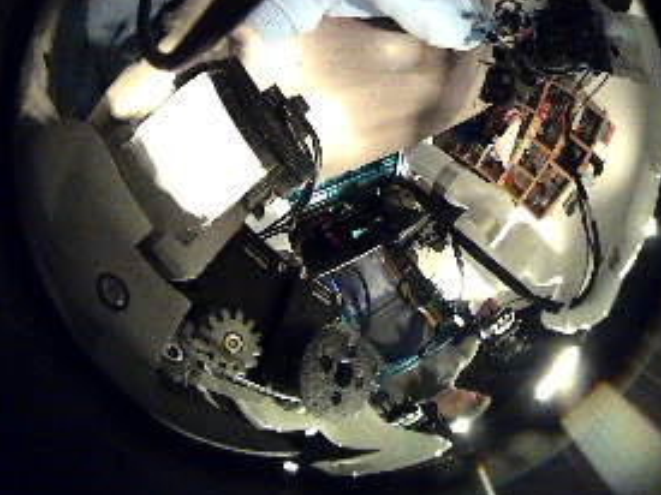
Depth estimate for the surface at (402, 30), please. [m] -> 0.092
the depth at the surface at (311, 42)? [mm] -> 92
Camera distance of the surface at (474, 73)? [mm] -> 180
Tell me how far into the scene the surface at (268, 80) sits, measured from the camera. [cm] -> 11.7
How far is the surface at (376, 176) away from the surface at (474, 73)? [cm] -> 36.9
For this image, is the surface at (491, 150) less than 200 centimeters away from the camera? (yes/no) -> Yes.
